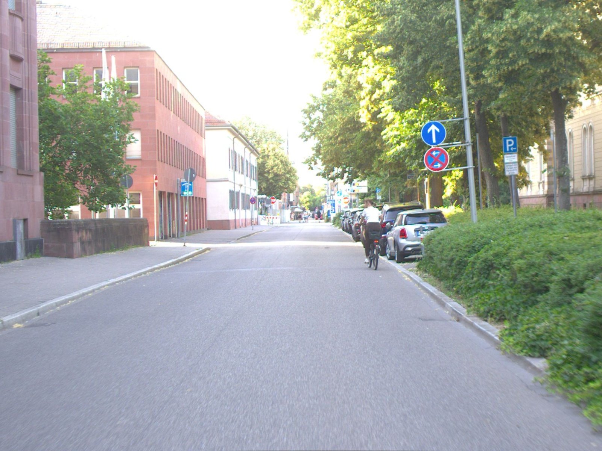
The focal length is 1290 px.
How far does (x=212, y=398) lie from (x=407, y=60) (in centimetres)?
3274

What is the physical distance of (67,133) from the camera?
43.2 m

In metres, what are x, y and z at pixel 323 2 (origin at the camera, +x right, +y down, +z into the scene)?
(0.99, -9.66, 56.10)

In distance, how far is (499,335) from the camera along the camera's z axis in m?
15.2

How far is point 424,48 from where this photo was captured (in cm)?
3948

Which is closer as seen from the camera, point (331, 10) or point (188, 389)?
point (188, 389)

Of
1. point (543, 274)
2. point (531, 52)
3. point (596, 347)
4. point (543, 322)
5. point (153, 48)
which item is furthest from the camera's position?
point (153, 48)

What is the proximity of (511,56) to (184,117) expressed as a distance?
1677 inches

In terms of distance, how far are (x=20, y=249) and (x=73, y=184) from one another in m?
14.1

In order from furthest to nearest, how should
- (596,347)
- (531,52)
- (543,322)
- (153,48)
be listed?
(153,48) > (531,52) > (543,322) > (596,347)

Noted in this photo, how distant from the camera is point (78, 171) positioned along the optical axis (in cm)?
4297

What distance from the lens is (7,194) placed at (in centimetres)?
3220

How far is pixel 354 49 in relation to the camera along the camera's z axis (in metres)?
50.6

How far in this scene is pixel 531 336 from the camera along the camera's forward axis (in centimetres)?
1344

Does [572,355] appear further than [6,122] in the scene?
No

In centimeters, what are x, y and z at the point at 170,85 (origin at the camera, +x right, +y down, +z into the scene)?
(-654, -699, 6477)

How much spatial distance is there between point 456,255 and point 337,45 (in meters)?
28.0

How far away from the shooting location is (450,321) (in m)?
18.4

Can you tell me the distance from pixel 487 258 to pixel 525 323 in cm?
434

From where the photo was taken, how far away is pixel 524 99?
118ft

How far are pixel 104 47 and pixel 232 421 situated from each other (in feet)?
183

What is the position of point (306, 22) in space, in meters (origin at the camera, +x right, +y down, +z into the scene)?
(0.23, -8.70, 55.60)

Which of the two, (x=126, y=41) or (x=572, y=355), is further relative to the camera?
(x=126, y=41)
